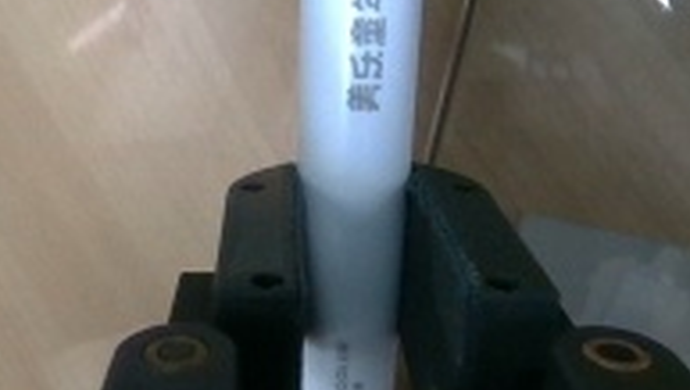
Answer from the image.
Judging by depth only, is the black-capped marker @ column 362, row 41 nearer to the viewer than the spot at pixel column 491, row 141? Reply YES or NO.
YES
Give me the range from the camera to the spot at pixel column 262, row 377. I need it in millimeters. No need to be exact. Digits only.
76
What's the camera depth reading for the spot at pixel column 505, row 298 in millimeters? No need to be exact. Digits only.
75
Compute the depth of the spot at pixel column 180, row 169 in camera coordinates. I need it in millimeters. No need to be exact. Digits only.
150
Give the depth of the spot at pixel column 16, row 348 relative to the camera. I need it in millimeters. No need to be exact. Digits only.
161
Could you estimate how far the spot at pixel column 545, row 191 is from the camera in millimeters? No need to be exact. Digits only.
136
